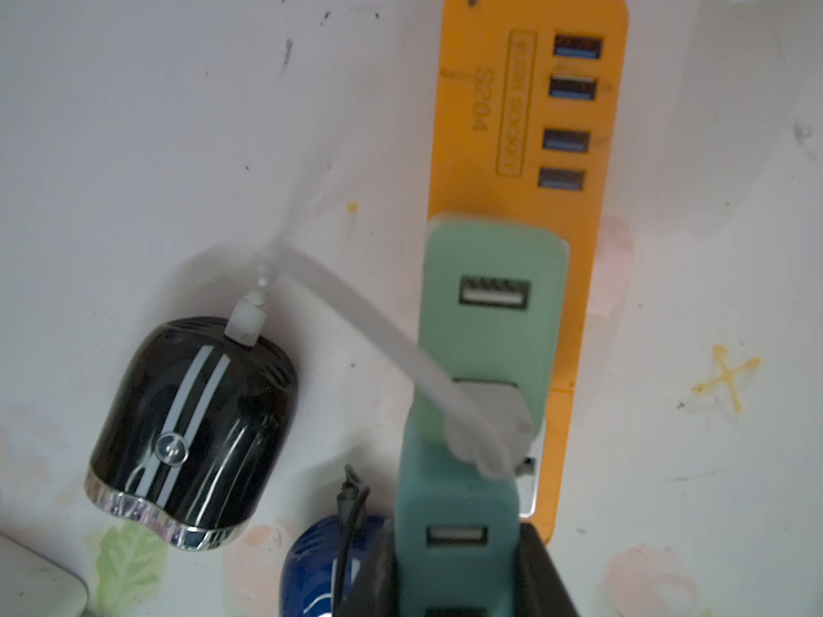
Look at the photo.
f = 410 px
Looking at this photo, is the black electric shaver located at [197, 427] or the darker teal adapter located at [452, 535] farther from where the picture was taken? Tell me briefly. The black electric shaver, it's more distant.
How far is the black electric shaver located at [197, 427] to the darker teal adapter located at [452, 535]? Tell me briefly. ~10.6 cm
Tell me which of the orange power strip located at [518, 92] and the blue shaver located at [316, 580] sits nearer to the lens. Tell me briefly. The orange power strip sits closer.
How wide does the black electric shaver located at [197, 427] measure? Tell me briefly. Close to 5.8 cm.
